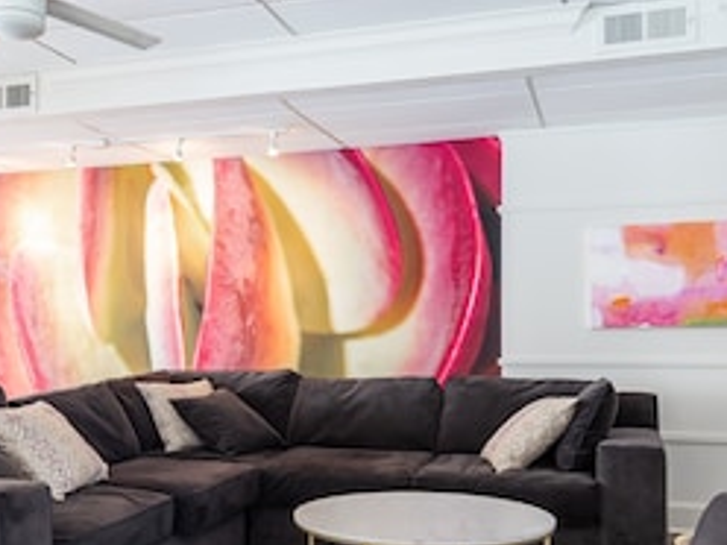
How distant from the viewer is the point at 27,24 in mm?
3121

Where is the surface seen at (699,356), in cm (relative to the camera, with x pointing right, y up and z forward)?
(185, -48, 518)

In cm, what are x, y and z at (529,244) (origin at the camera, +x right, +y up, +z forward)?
(96, 15, 546)

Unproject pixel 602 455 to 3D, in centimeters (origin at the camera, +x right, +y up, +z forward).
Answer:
(105, -83, 407)

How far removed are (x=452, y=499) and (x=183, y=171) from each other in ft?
10.6

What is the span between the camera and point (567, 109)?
5.01m

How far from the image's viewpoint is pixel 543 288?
17.8 feet

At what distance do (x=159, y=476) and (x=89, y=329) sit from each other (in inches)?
94.6

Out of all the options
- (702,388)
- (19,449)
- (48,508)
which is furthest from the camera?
(702,388)

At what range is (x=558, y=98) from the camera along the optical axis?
476 centimetres

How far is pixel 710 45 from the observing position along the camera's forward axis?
12.9ft

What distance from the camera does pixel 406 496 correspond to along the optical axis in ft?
12.3

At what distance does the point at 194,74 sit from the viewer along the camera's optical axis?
453 centimetres

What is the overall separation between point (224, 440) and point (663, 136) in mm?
2991

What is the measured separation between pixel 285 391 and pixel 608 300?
6.35ft

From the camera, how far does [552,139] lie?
547 cm

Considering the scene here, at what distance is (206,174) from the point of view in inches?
235

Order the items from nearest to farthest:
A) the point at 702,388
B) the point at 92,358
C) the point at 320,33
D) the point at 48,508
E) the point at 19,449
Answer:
the point at 48,508, the point at 19,449, the point at 320,33, the point at 702,388, the point at 92,358

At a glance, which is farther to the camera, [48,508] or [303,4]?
[303,4]

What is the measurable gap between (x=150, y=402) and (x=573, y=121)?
9.39 ft

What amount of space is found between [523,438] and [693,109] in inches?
80.5

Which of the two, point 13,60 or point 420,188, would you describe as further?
point 420,188

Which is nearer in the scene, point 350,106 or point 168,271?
point 350,106
